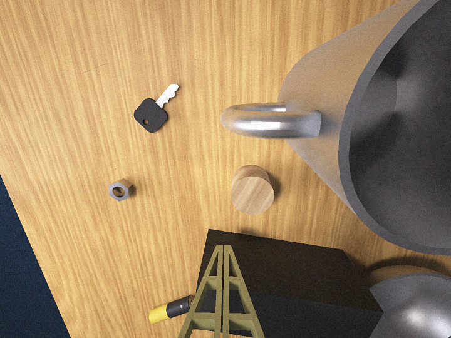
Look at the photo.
Q: Could you tell me the side and height adjustment to line the gripper up with the cylinder seen at <251, 189> in cm? Roughly is fine.
A: right 2 cm and up 4 cm
Q: Please report the left/right offset of the block seen at <294, 288> from the gripper. Answer in cm. Roughly is fine.
A: right 5 cm
Q: gap between jaw tips and the key seen at <155, 110> in cm? Roughly is fine.
A: around 11 cm
Q: I need to center on the battery seen at <171, 310>. Shift left or right?
A: left
Q: From the wrist camera, does the mug seen at <384, 124> show up left or right of the gripper?
A: right
